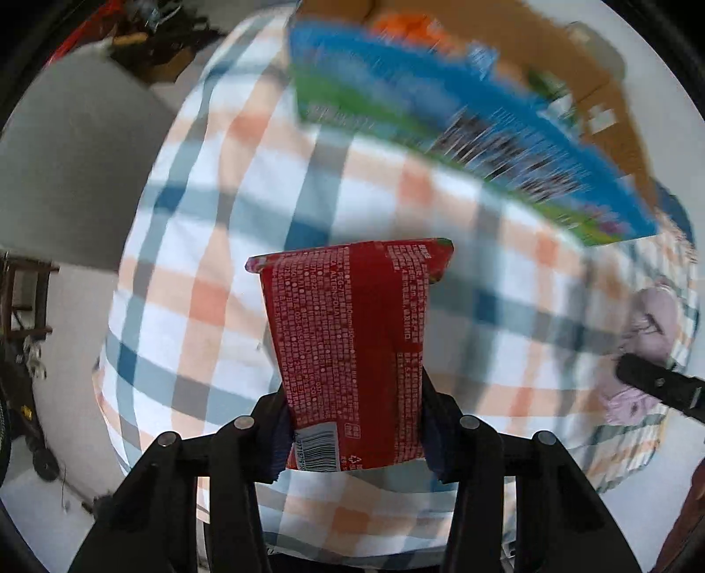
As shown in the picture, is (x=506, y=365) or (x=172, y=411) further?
(x=506, y=365)

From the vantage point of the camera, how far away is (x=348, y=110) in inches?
6.69

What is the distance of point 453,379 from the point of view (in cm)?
18.8

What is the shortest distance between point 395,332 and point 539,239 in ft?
0.689

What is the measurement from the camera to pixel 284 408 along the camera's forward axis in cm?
8.4

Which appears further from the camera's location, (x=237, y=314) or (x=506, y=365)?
(x=506, y=365)

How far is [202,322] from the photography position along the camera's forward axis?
0.556 feet

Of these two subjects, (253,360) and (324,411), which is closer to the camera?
(324,411)

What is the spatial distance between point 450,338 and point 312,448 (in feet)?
0.438

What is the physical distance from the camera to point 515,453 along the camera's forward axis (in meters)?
0.060

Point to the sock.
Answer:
[648,331]

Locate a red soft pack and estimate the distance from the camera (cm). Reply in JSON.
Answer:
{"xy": [353, 348], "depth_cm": 8.4}

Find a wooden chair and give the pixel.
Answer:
(27,300)

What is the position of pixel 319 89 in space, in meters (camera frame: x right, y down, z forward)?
(-0.025, -0.149, 0.148)

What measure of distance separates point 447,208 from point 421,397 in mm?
156

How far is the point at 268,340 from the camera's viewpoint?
17.4cm

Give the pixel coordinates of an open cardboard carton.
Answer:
(573,79)

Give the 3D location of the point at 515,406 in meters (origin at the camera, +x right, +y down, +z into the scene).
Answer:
(0.142, 0.095, 0.197)

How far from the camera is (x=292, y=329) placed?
83 mm

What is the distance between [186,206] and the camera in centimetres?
17.4

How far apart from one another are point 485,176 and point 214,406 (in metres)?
0.286

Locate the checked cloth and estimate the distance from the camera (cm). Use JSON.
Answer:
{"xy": [212, 247], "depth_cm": 17.4}
